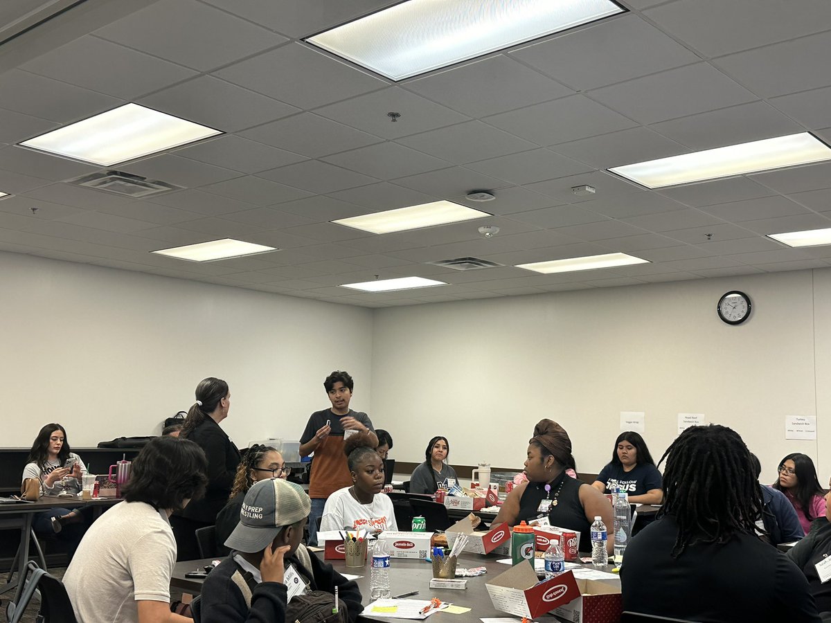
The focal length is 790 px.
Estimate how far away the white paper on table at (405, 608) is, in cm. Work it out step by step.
Endpoints: (364, 607), (442, 609)
Actual span: about 26.8 cm
Span in the image = sqrt((442 - 364)^2 + (609 - 607)^2) = 78 px
Distance = focal length * actual span / span in the image = 790 * 26.8 / 78 = 271.4 cm
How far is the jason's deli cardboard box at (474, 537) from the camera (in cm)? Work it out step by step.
Endpoints: (446, 530), (505, 542)
Actual span: about 28.8 cm
Span in the image = sqrt((505 - 446)^2 + (542 - 530)^2) = 60 px
Distance = focal length * actual span / span in the image = 790 * 28.8 / 60 = 379.2 cm
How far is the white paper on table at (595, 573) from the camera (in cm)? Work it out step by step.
Endpoints: (572, 571), (618, 576)
Actual span: about 19.7 cm
Span in the image = sqrt((618 - 572)^2 + (576 - 571)^2) = 46 px
Distance = focal length * actual span / span in the image = 790 * 19.7 / 46 = 338.3 cm
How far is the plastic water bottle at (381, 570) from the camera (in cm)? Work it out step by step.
Endpoints: (379, 539), (380, 599)
Actual span: about 22.7 cm
Span in the image = sqrt((380 - 379)^2 + (599 - 539)^2) = 60 px
Distance = focal length * actual span / span in the image = 790 * 22.7 / 60 = 298.9 cm
